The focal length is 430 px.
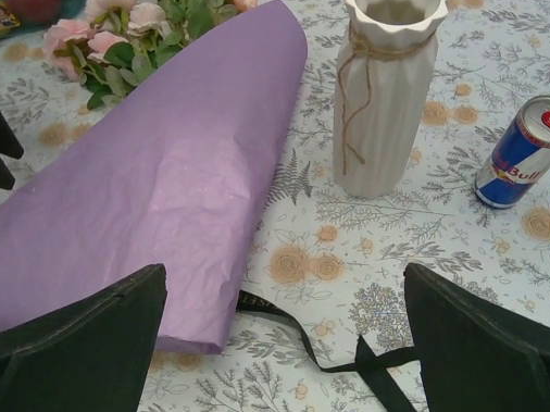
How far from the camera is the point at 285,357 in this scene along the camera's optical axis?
0.423 metres

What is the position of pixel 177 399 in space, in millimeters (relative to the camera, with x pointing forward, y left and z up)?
(416, 96, -191)

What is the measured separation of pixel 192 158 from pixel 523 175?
32.0 cm

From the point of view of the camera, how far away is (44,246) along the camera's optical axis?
0.425 m

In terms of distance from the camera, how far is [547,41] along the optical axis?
56.4 cm

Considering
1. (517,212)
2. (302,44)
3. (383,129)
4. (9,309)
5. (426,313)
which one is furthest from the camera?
(302,44)

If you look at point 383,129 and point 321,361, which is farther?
point 321,361

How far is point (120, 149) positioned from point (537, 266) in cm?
45.5

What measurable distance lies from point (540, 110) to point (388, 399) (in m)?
0.295

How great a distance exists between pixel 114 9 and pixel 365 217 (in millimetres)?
434

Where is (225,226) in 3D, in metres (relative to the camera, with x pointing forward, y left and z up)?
(0.402, 0.046, -0.020)

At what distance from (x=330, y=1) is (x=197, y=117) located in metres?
0.323

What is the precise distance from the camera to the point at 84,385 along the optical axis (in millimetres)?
90

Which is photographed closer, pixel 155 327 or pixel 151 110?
pixel 155 327

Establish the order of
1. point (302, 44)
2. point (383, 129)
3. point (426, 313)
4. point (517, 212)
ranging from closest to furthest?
point (426, 313) < point (383, 129) < point (517, 212) < point (302, 44)

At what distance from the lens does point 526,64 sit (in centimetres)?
55.1

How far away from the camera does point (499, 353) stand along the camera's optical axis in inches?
3.11

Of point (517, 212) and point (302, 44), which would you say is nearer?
point (517, 212)

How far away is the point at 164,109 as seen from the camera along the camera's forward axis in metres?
0.465

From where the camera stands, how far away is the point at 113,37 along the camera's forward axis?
0.570m

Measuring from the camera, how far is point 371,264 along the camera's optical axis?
0.456 metres

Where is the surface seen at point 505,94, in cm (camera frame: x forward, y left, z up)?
(53.4, -29.4, 14.2)

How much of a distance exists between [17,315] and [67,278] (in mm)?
65
